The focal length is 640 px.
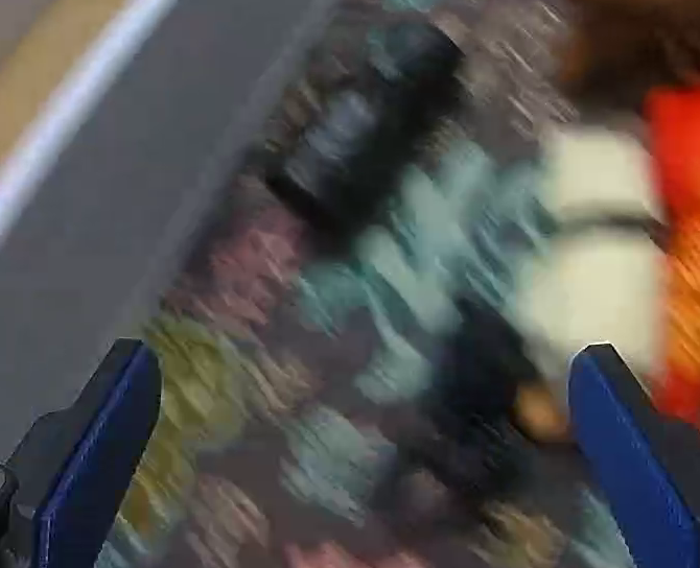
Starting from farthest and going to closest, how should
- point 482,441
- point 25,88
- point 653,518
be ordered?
point 25,88
point 482,441
point 653,518

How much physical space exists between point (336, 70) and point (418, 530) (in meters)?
0.24

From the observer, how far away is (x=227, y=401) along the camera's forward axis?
0.863ft

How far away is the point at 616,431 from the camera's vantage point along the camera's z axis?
0.09 m

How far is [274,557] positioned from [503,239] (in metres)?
0.15

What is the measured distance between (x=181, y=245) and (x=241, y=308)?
0.127ft

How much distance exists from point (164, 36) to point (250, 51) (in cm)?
5.6

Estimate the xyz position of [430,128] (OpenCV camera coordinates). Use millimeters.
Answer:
(37, -71, 288)

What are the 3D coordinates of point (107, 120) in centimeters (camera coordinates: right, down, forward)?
(-9.2, -5.9, 22.5)

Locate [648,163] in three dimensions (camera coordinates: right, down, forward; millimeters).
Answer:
(110, -41, 215)

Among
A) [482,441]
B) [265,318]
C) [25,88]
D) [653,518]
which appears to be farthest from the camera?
[25,88]

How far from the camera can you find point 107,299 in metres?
0.25

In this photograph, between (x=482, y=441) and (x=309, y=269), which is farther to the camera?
(x=309, y=269)

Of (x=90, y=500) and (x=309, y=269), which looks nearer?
(x=90, y=500)

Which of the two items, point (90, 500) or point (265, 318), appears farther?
point (265, 318)

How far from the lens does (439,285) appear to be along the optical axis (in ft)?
0.84

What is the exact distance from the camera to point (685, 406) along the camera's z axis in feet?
0.59

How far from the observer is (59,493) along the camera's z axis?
0.07 meters

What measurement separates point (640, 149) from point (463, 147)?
88 millimetres

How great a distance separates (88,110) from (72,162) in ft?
0.07

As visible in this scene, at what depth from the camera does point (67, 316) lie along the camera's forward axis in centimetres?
23.4

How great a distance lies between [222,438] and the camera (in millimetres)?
256

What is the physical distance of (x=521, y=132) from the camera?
0.28 meters
